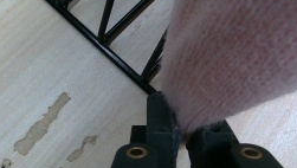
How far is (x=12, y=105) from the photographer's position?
0.455ft

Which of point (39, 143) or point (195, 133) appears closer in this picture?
point (195, 133)

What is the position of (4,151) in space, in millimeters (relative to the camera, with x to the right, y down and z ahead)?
(-75, 35, 133)

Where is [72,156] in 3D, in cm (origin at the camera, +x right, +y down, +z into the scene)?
(-3.9, 3.8, 13.3)

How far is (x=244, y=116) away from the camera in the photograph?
0.140 metres

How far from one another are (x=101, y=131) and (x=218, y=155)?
0.075 metres

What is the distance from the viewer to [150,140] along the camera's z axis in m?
0.079

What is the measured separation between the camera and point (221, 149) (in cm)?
7.8

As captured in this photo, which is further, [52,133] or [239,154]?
[52,133]

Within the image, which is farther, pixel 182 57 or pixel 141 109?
pixel 141 109

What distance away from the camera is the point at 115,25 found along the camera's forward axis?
0.147 m

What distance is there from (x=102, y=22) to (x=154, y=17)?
31 mm

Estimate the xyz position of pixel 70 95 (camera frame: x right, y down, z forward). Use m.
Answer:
(-0.042, 0.006, 0.140)

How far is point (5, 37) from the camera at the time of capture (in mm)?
147

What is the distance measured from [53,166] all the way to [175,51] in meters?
0.095

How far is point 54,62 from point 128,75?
4.2cm

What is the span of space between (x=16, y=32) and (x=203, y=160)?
0.126 metres

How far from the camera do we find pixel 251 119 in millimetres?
140

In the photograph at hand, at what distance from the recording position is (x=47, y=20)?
150mm

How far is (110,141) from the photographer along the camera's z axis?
5.33 inches
